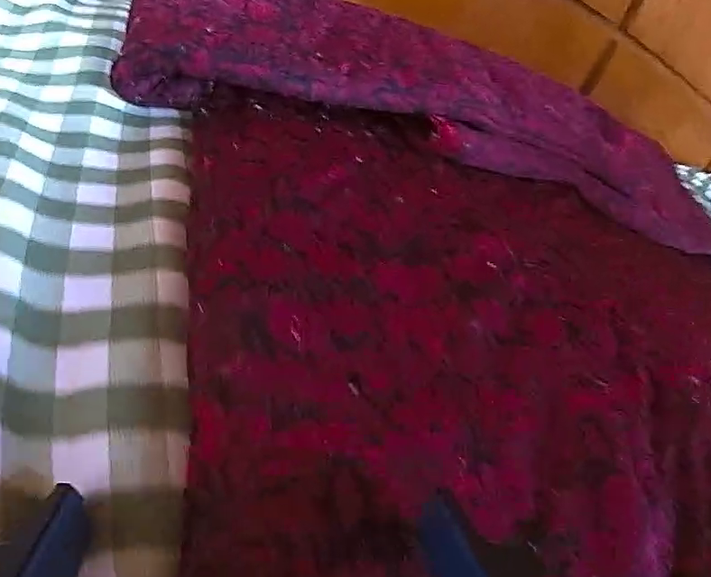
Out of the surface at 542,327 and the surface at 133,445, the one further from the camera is the surface at 542,327.
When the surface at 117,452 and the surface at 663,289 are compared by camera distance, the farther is the surface at 663,289.
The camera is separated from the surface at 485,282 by 190 mm.
